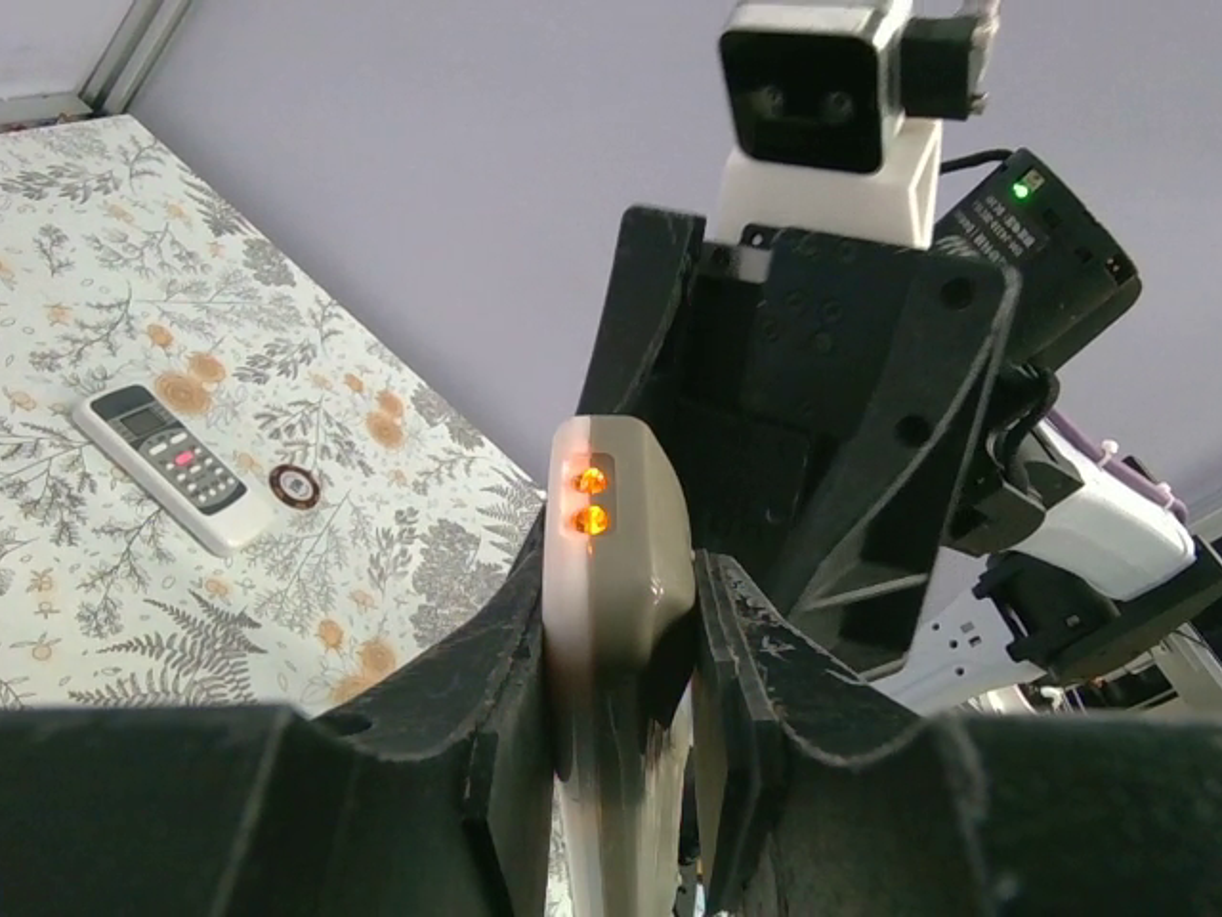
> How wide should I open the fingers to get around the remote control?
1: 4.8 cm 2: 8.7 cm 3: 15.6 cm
1
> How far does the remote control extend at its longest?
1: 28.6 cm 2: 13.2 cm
2
